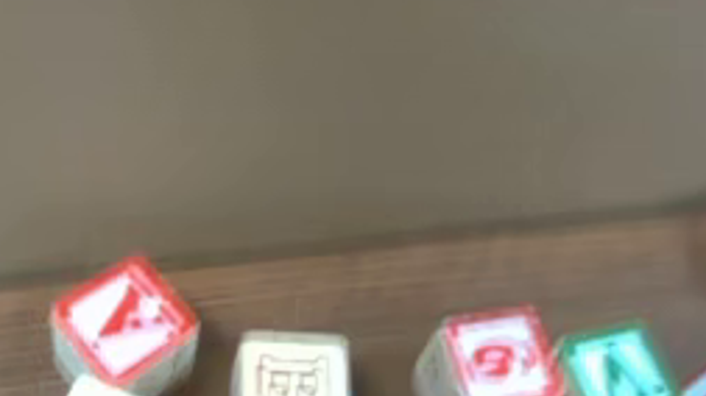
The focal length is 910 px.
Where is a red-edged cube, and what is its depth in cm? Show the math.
Location: (118, 322)
Endpoints: (86, 281), (162, 395)
Apparent size = √((162 - 86)² + (395 - 281)²) = 137 px
Real size ≈ 3.8 cm
Depth = focal length · real size / apparent size = 910 · 3.8 / 137 = 25.2 cm
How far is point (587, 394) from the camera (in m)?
0.259
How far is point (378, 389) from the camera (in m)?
0.281
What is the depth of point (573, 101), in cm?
26.9
